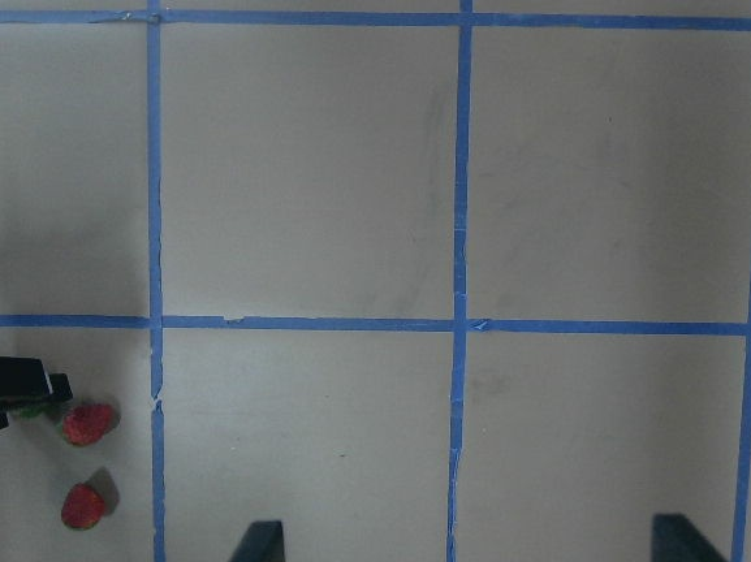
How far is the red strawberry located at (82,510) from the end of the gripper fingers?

0.422 meters

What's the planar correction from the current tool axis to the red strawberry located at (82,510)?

left by 0.276 meters; down by 0.126 meters

